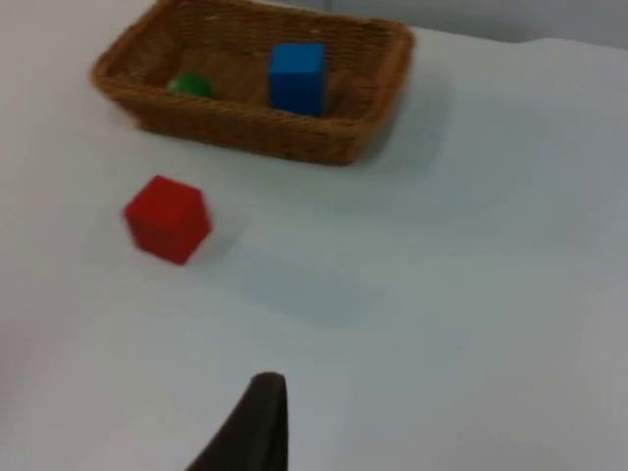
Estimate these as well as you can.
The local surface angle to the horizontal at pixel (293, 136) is 69 deg.
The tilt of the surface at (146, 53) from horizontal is 78 deg.
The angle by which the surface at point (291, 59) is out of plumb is 89 deg.
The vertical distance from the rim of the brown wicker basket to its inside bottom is 54 mm.
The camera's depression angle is 48 deg.
